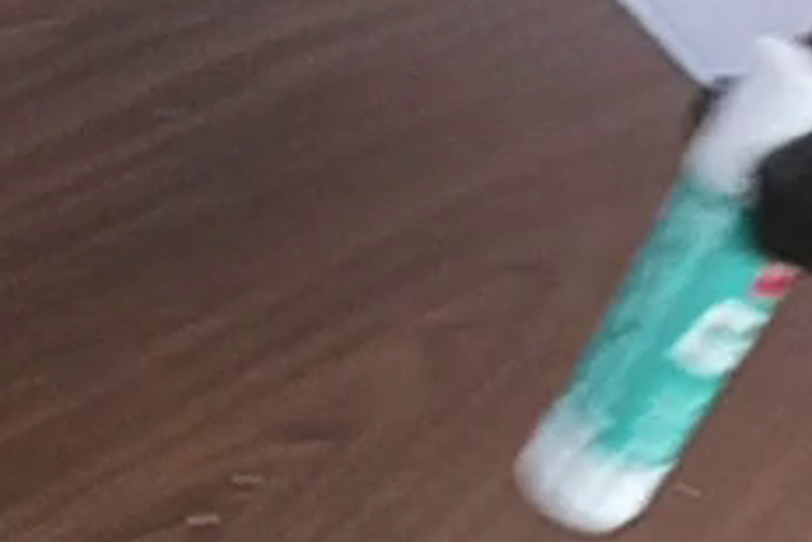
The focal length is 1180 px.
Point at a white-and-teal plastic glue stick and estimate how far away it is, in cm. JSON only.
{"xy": [698, 295], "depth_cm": 18.0}
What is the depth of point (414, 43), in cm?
53.9
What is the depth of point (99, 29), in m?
0.431
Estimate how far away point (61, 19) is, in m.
0.423
